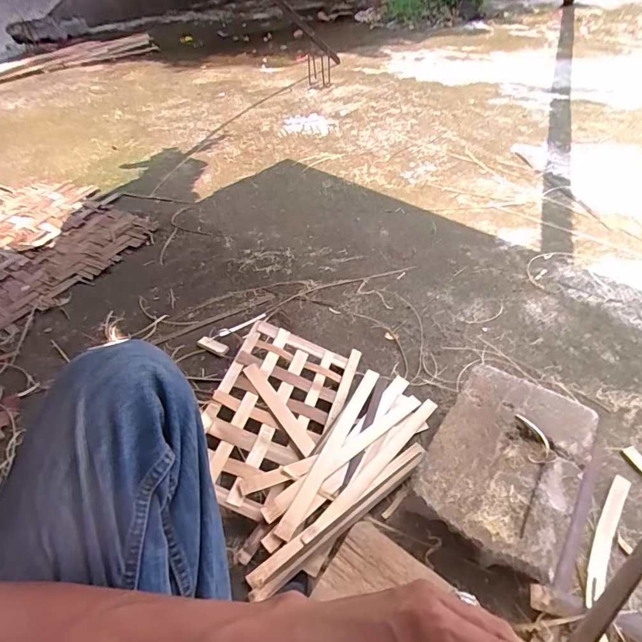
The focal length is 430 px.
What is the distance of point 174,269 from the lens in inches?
46.07

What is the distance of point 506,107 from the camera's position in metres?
1.783

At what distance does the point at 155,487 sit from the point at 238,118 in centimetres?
188.0

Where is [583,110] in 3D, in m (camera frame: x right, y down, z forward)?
(1.067, -0.858, 1.719)

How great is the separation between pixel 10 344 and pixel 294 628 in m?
0.998

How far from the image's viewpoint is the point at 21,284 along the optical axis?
1129 millimetres

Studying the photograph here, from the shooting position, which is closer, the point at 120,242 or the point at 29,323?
the point at 29,323

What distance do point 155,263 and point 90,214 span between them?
14.78 inches

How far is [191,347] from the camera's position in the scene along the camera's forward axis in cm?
95.9

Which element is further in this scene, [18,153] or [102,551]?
[18,153]

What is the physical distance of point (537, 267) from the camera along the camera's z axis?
106.6cm

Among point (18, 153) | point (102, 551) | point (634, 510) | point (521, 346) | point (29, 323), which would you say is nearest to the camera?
point (102, 551)

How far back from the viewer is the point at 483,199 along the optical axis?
4.272 ft

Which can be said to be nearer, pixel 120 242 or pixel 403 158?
pixel 120 242

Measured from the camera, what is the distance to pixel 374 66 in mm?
2354

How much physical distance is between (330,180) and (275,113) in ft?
2.380

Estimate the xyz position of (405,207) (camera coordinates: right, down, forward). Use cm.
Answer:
(26.4, -35.6, 132.4)

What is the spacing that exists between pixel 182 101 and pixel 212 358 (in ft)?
5.239

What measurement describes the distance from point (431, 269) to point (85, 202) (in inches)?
45.36

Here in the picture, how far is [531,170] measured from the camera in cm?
140.4

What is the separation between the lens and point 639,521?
64.8 cm

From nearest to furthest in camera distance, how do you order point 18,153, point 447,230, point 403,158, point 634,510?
point 634,510 → point 447,230 → point 403,158 → point 18,153

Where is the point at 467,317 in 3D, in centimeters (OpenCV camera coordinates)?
(33.1, -0.8, 96.3)
